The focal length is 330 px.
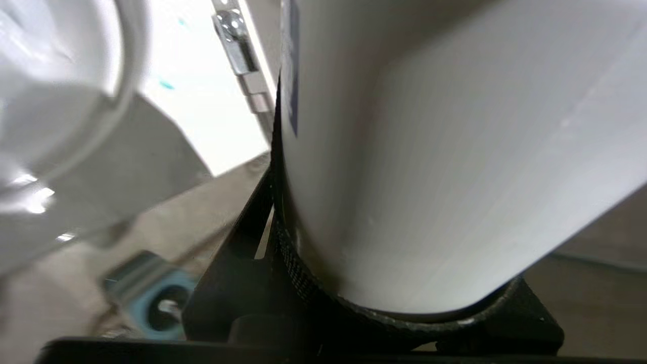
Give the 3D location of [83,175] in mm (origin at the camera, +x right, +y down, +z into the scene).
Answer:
(-178, -6, 239)

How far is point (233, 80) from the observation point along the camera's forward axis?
0.307 metres

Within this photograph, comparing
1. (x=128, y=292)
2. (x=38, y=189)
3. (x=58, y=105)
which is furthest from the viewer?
(x=128, y=292)

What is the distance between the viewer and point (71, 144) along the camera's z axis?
272 mm

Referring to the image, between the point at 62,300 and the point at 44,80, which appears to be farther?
the point at 62,300

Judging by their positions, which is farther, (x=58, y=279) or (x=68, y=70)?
(x=58, y=279)

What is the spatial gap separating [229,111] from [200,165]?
5.7 centimetres

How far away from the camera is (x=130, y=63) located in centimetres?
28.0

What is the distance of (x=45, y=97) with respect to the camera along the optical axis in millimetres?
298

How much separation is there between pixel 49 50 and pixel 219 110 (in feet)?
0.575

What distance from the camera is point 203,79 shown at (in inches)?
11.37

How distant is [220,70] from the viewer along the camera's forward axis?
297 mm

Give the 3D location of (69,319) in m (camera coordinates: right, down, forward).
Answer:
(-0.456, 0.239, 0.581)

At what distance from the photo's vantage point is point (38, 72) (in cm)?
30.5

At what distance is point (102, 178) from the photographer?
0.247 meters

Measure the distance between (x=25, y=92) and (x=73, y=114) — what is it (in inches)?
2.19

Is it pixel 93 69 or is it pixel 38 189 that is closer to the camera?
pixel 38 189

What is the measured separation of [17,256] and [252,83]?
215 mm

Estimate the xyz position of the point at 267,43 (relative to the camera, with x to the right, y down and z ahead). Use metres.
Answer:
(-0.049, -0.118, 0.276)

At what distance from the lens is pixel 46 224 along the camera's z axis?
0.227 meters

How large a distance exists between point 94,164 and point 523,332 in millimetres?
280

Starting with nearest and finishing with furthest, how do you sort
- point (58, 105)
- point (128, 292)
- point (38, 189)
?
1. point (38, 189)
2. point (58, 105)
3. point (128, 292)

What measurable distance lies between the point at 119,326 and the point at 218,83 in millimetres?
512
